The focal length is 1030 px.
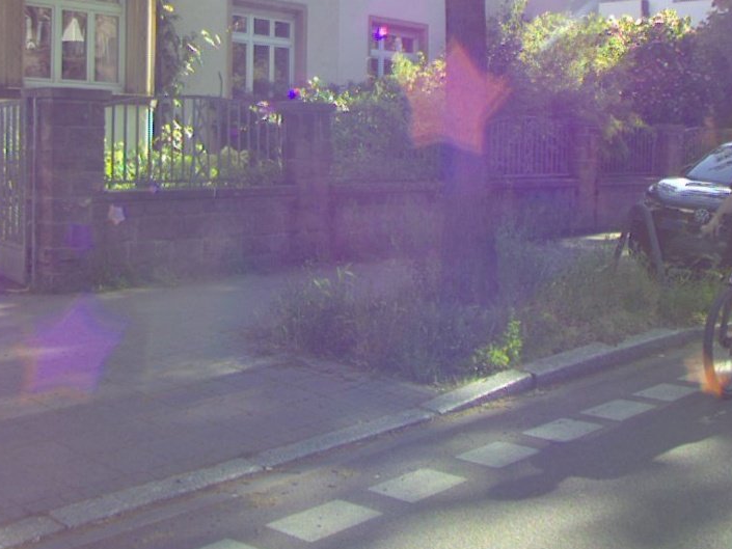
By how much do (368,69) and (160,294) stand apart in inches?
485

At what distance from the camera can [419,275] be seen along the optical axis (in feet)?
29.6

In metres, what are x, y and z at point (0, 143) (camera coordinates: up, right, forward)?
(1.22, -3.60, 9.73)

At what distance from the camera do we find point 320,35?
1926 cm

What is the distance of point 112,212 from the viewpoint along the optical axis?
9.41 meters

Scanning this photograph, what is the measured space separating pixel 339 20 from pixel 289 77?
1527 millimetres

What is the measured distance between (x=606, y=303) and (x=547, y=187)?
6970mm

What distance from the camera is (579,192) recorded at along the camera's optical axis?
54.7 ft

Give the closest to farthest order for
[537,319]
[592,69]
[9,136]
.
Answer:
[537,319] < [9,136] < [592,69]

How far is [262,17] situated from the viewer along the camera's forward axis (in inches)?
813

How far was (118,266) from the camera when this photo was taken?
9526 mm

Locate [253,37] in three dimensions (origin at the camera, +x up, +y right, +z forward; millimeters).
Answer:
(4058, -1993, 18123)

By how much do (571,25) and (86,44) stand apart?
33.3 feet

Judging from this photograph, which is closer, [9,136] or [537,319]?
[537,319]

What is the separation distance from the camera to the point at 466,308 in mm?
8077

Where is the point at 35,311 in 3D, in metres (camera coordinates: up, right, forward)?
(-0.30, -2.57, 7.83)

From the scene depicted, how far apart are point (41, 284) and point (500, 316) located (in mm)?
3953

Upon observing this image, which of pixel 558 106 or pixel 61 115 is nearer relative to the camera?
pixel 61 115

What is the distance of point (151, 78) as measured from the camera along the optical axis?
15.0 metres

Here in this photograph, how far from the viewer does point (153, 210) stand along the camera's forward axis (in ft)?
32.2

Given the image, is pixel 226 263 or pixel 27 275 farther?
pixel 226 263

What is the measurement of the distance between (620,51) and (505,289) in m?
14.6

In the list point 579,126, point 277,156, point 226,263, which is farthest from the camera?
point 579,126
